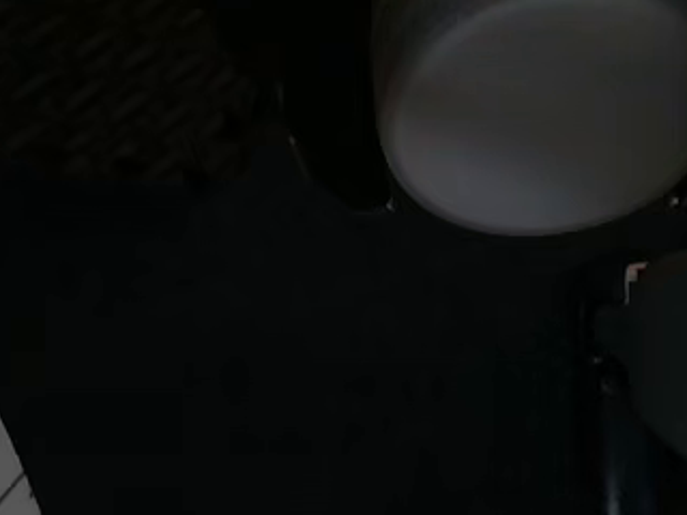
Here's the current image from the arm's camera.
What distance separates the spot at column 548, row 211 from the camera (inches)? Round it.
Approximately 4 in.

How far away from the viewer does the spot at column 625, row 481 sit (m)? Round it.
Approximately 0.56 m.

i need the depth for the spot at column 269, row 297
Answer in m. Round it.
Approximately 0.64 m.

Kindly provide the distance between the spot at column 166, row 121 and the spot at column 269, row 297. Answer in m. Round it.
Approximately 0.15 m.

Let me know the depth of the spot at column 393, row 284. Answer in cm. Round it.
Approximately 62 cm.

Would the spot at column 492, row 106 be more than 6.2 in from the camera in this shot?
No.

